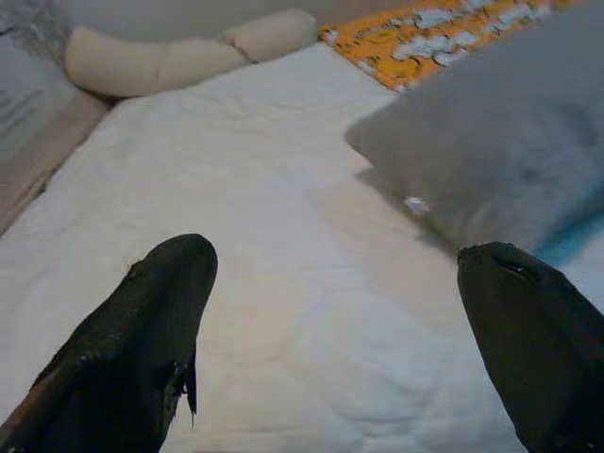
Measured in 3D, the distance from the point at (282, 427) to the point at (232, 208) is 30.6 cm.
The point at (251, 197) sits 54.0 cm from the camera.
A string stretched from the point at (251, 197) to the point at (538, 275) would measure 48.3 cm.
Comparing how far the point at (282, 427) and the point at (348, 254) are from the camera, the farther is the point at (348, 254).
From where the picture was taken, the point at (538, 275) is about 7.4 cm away.
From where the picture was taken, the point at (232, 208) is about 53.1 cm away.
